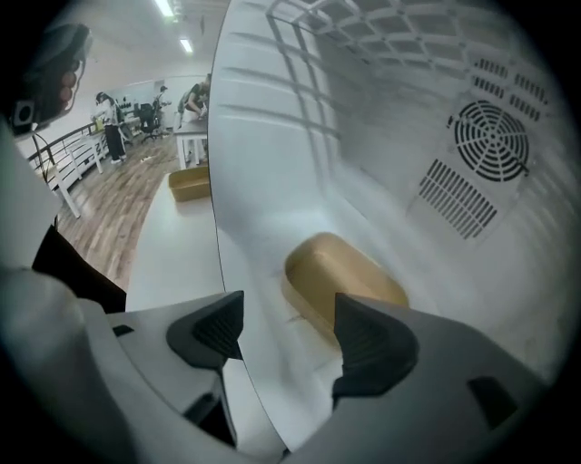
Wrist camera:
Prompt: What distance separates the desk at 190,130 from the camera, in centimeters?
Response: The depth is 103.8 cm.

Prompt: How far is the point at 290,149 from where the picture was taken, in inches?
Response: It's about 7.0 in away.

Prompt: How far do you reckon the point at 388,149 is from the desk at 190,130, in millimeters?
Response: Around 1722 mm, point to point.

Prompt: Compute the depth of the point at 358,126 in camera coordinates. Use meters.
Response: I'd estimate 0.172 m.

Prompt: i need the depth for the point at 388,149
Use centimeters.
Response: 14.5 cm from the camera.

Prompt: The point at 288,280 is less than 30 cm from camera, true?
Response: yep

